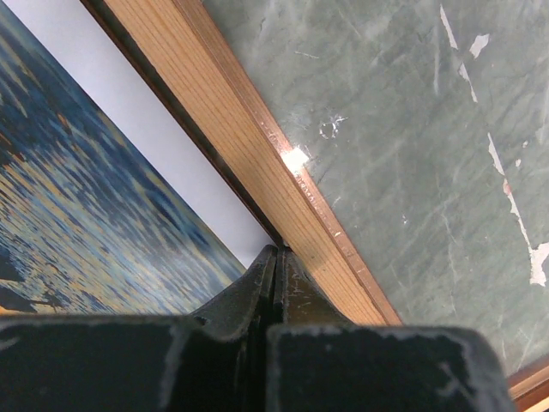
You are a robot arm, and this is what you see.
which is nearer, the point at column 479, row 249 or the point at column 106, row 124
Answer in a sentence.
I'd say the point at column 106, row 124.
Which one is less deep in the scene, the point at column 60, row 348 or the point at column 155, row 142? Tell me briefly.
Should be the point at column 60, row 348.
How do the point at column 195, row 191 and the point at column 518, row 243 compare, which is closer to the camera? Answer in a sentence.
Pretty sure it's the point at column 195, row 191.
How far away from the viewer does the point at column 545, row 46 sit? [inches] A rough figure will do. Answer in a sentence.
It's about 6 inches away.
Straight-line distance, the point at column 545, row 46 to the point at column 195, row 191? [inches] A rough figure will do. Tell me briefly.
Approximately 6 inches.
Estimate the real-world distance between the point at column 479, row 249 and the point at column 155, row 142. [inches] A rough figure will do. Tell me briefly.
Somewhere around 6 inches.
